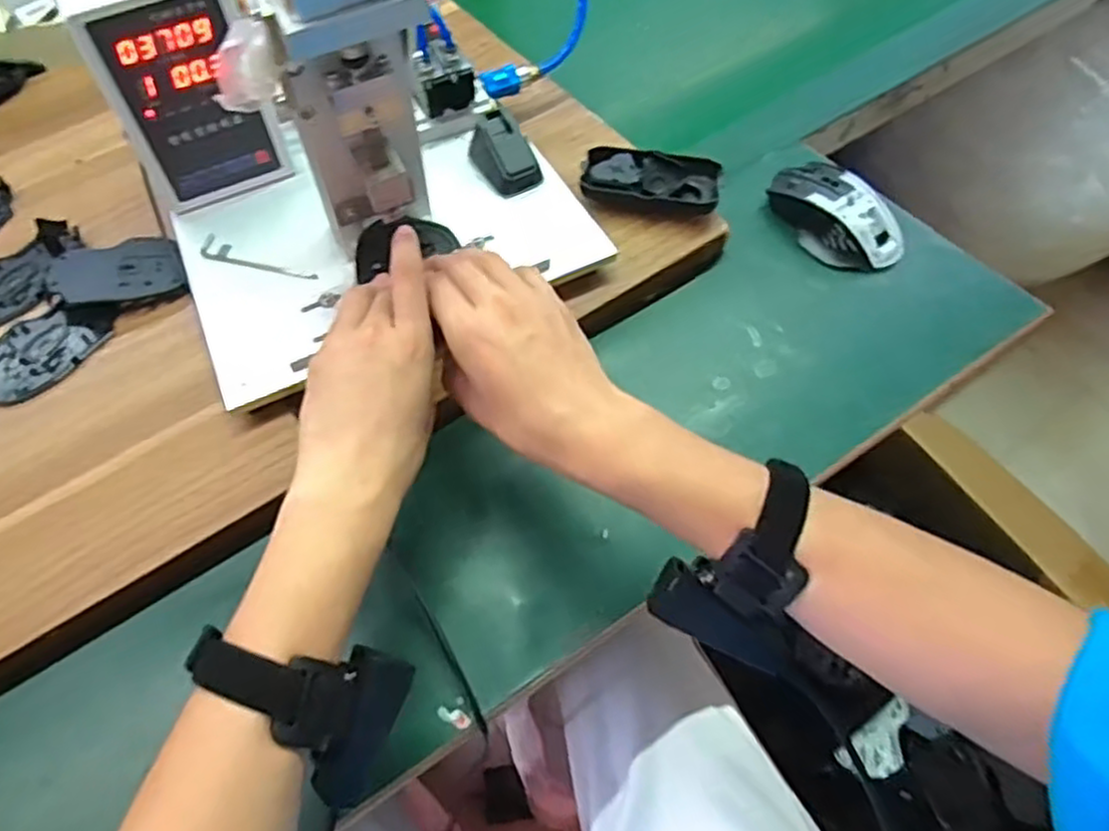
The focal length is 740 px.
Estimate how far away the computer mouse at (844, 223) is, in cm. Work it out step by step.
Edge pixels: (787, 168), (888, 269)
True size ≈ 11.7 cm
Size in the image = √((888 − 787)² + (269 − 168)²) = 143 px
Depth = focal length × true size / size in the image = 740 × 11.7 / 143 = 60.5 cm
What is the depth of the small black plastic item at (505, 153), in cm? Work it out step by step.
Edge pixels: (479, 117), (524, 192)
True size ≈ 7.1 cm
Size in the image = √((524 − 479)² + (192 − 117)²) = 87 px
Depth = focal length × true size / size in the image = 740 × 7.1 / 87 = 60.4 cm
